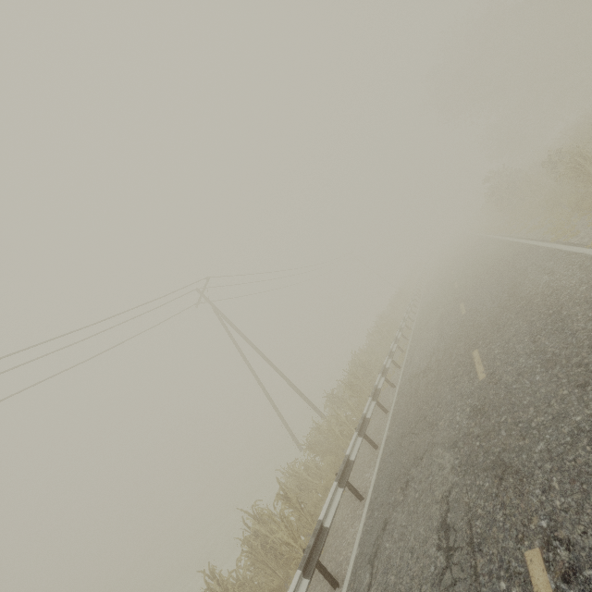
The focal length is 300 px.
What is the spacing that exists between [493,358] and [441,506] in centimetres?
386

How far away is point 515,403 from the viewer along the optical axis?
205 inches

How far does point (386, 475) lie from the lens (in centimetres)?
713

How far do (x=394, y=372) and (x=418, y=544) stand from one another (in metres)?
10.8

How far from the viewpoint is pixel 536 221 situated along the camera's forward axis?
600 inches

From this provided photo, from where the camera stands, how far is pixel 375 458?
29.0 feet

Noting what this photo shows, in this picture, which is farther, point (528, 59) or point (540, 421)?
point (528, 59)

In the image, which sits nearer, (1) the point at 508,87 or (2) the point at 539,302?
(2) the point at 539,302

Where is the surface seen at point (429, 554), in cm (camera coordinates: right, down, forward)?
(191, 369, 423)

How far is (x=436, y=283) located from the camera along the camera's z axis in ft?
85.0

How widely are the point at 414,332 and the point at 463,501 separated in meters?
13.9

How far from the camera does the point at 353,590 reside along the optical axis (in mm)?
5043

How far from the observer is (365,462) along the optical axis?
30.5 ft

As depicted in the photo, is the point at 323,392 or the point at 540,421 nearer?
the point at 540,421

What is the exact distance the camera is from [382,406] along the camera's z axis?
1108 cm

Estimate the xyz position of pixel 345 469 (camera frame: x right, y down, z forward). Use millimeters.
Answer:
(1286, 4507, 7691)

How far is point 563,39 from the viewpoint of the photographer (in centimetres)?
2872

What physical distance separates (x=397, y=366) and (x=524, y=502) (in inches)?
439

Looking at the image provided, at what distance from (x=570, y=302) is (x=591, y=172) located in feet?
24.0

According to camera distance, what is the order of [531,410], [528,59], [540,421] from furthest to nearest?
[528,59], [531,410], [540,421]

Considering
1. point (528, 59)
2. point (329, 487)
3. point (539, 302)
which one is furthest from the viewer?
point (528, 59)
